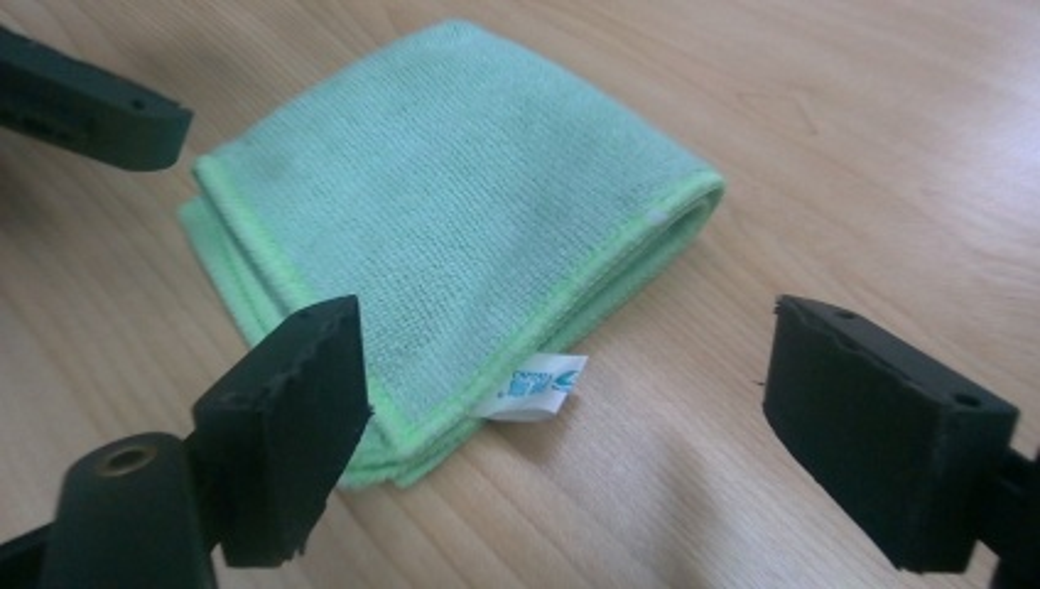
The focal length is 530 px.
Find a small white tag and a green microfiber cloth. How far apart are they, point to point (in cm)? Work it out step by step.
Small white tag: at (528, 398), depth ≈ 12.9 cm
Green microfiber cloth: at (452, 190), depth ≈ 15.2 cm
Offset across the image ≈ 5.9 cm
Depth offset = 15.2 - 12.9 = 2.3 cm
Straight-line distance = sqrt(offset across the image^2 + depth offset^2) = sqrt(5.9^2 + 2.3^2) = 6.3 cm
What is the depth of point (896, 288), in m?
0.155
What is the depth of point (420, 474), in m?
0.132
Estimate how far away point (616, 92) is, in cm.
20.4
